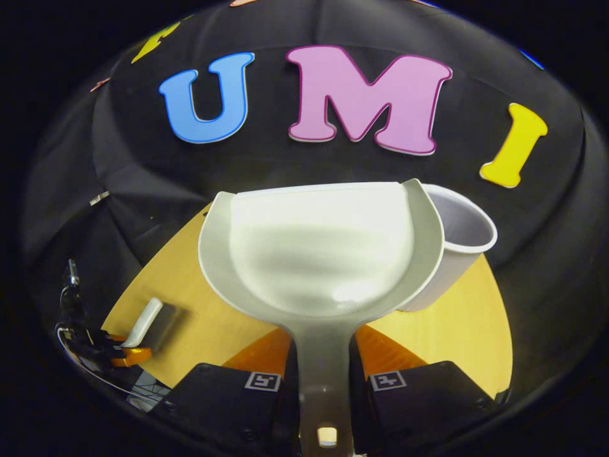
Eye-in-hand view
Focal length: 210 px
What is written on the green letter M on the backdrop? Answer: The letter M is pinkish purple, not green, and nothing is written on it.
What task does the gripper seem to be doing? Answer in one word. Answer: Sweeping
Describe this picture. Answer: A gripper holds a pale dustpan over a round yellowish table with a white cup on it, in front of a black cloth backdrop with colorful letters.
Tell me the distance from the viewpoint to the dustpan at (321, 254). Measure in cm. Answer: ~16.4 cm.
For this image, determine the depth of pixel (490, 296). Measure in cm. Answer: ~22.6 cm.
